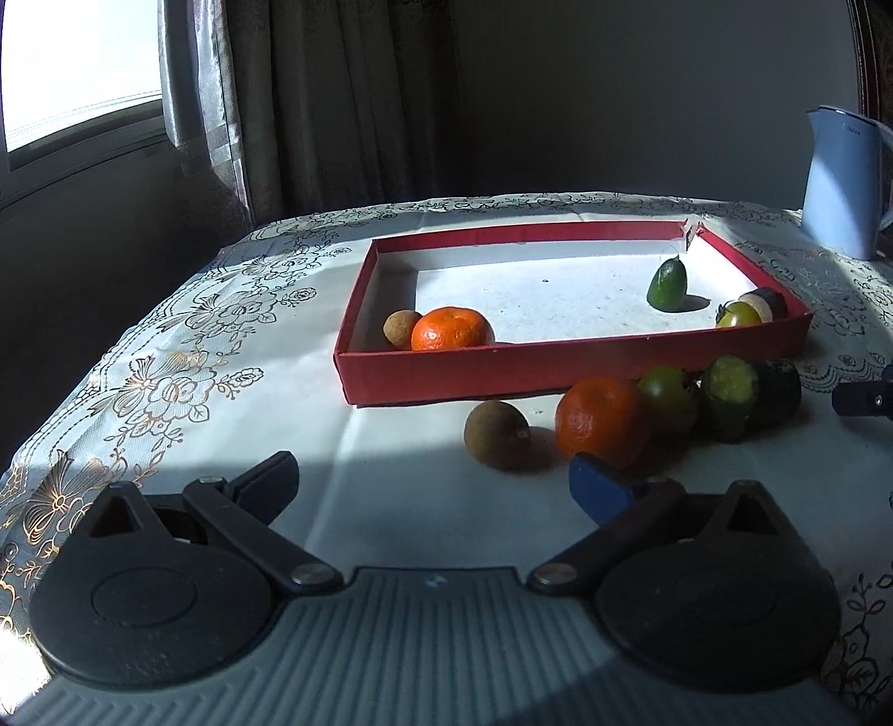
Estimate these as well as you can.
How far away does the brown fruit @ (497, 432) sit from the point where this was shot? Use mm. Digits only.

173

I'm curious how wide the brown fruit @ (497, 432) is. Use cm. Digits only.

3.0

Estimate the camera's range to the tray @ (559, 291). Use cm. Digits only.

31.8

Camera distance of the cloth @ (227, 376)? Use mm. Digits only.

265

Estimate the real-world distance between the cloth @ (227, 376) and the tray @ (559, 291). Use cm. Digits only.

25.7

